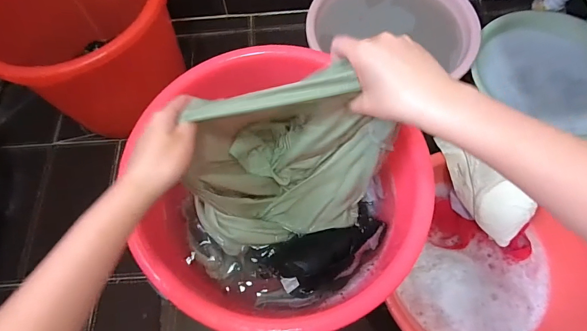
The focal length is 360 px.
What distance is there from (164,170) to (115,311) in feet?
1.56

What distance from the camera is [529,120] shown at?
25.9cm

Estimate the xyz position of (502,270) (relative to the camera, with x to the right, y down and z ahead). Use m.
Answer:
(0.370, 0.186, 0.645)

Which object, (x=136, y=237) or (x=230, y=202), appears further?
(x=230, y=202)

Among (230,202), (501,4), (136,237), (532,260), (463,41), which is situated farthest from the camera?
(501,4)

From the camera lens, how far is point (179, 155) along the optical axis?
1.030 ft

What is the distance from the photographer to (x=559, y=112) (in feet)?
2.23

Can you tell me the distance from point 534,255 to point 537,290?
0.06 metres

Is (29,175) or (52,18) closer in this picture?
(52,18)

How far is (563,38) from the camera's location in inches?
29.19

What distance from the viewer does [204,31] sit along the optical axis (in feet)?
3.02

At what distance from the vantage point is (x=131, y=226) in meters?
0.28

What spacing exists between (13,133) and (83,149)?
21.8cm

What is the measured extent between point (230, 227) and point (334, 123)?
0.19 meters

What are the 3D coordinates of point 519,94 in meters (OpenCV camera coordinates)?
(0.447, -0.141, 0.709)

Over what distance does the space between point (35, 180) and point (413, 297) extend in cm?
82.4

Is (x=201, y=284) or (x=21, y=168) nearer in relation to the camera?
(x=201, y=284)

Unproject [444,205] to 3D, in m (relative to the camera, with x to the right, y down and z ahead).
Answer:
(0.282, 0.075, 0.677)

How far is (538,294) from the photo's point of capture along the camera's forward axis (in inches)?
24.77

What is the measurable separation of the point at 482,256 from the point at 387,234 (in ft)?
0.97

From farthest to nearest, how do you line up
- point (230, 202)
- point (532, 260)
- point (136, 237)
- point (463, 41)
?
point (463, 41) → point (532, 260) → point (230, 202) → point (136, 237)

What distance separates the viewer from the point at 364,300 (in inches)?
14.90

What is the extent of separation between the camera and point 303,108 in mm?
403
